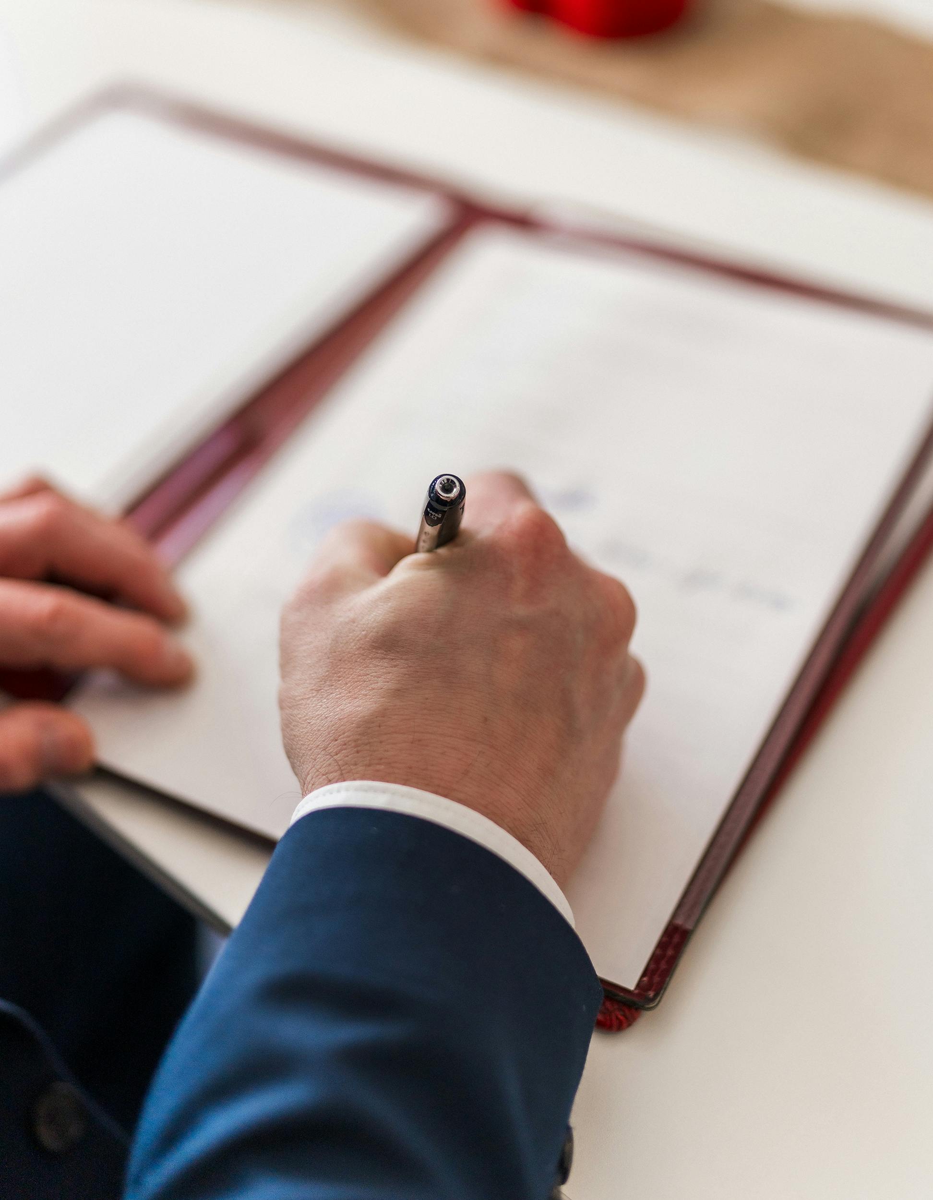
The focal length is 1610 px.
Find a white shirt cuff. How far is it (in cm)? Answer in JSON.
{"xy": [440, 817], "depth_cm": 41.5}
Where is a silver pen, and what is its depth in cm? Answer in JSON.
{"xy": [441, 512], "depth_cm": 44.8}
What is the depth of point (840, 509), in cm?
57.0
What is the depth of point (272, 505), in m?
0.590
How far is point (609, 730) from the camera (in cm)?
46.9
